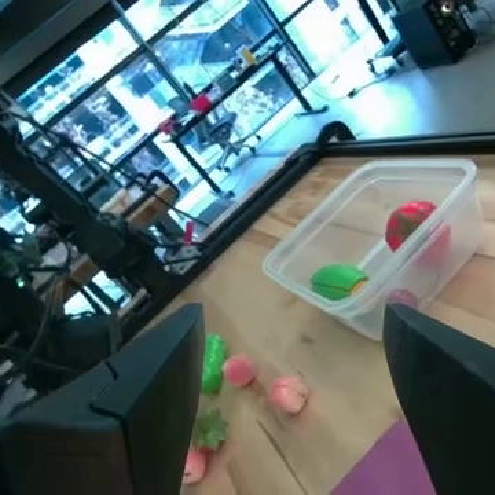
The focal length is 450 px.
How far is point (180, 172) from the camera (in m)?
3.942
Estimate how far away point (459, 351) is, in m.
0.079
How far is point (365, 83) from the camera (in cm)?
403.5
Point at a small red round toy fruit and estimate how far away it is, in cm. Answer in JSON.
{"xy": [410, 215], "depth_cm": 37.8}
